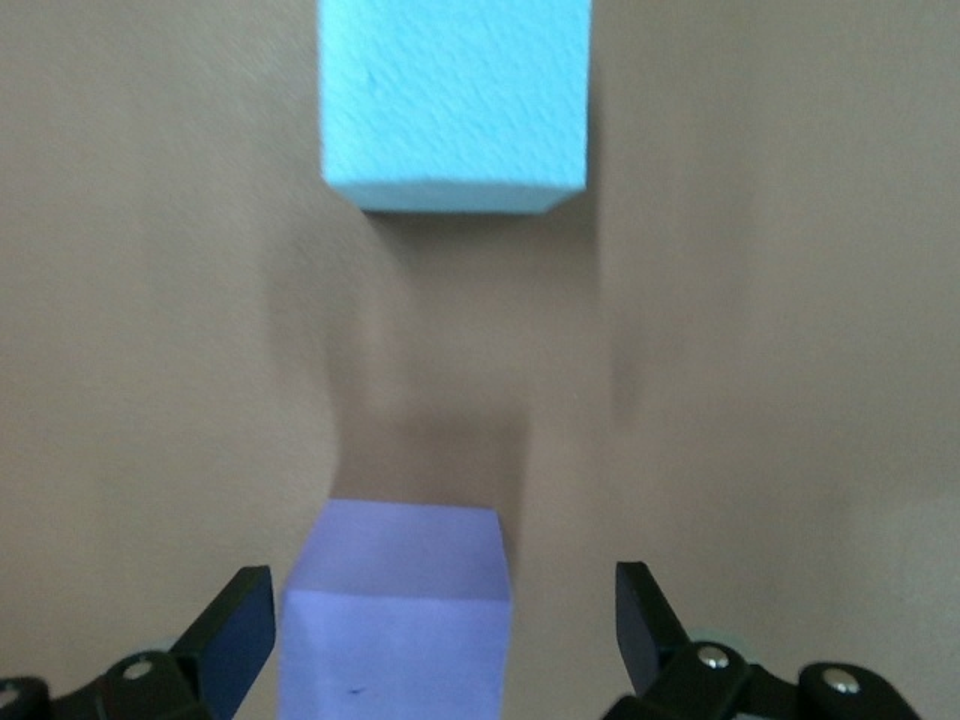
Q: Compute the depth of the purple cube @ (393, 609) in camera coordinates. A rough figure will do.
A: around 5 inches
Q: In which lateral direction, left or right, does the purple cube @ (393, 609) sit relative to the gripper?
A: left
